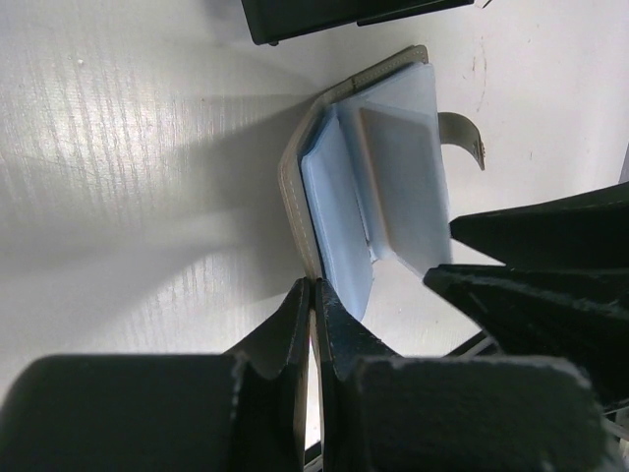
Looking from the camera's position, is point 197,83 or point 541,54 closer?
point 197,83

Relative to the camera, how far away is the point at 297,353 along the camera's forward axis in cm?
8.0

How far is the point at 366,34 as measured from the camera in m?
0.187

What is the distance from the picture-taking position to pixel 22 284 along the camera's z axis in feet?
0.402

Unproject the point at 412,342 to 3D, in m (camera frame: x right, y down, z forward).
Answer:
(0.075, 0.074, 0.291)

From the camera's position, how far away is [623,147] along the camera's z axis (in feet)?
1.867

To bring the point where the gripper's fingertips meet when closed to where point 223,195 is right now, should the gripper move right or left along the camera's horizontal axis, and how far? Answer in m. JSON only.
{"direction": "left", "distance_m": 0.035}

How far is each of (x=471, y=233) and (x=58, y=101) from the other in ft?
0.577

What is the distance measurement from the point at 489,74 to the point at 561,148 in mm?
190

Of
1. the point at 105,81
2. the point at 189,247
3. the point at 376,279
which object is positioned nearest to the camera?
the point at 105,81

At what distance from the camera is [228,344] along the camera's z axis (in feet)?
0.595

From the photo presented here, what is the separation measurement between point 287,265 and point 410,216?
0.064 meters

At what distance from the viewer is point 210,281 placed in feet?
0.545

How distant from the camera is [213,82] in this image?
5.68 inches

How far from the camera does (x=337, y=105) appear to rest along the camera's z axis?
18.1cm

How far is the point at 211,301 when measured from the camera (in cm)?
16.9

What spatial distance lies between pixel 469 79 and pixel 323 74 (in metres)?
0.133

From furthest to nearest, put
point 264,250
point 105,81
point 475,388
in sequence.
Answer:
point 264,250
point 105,81
point 475,388

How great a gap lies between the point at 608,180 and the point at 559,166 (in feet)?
0.756

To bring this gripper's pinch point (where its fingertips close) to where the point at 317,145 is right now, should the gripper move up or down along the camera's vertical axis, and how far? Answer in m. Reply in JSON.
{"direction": "up", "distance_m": 0.054}

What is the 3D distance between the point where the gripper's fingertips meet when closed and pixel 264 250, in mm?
40

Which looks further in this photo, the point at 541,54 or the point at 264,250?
the point at 541,54

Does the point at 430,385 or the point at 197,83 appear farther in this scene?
the point at 197,83

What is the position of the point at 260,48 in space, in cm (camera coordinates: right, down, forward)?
(-2.1, -7.8, 15.3)

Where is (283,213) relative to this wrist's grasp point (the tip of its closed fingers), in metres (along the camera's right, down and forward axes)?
(-0.012, -0.031, 0.033)

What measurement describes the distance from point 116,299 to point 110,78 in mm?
77

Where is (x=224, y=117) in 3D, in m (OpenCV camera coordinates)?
(-0.035, -0.050, 0.151)
